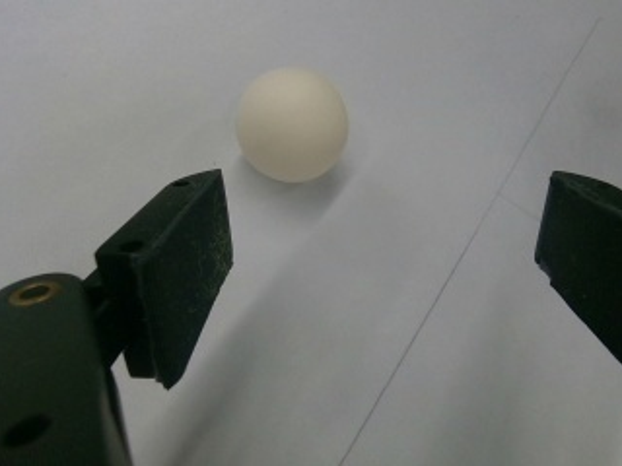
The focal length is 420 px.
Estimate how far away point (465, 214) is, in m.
0.175
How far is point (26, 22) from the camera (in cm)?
17.4
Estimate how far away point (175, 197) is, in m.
0.089
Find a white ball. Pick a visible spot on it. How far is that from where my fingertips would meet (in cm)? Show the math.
Where the fingertips would meet: pixel (375, 214), depth ≈ 10.8 cm
White ball: pixel (292, 121), depth ≈ 13.4 cm
Ahead = object depth - fingertip depth = 13.4 - 10.8 = 2.6 cm
Right of the fingertips ≈ -2.5 cm
Down from the fingertips ≈ -3.1 cm
Total distance = √(ahead² + right² + down²) = √(2.6² + (-2.5)² + (-3.1)²) = 4.8 cm
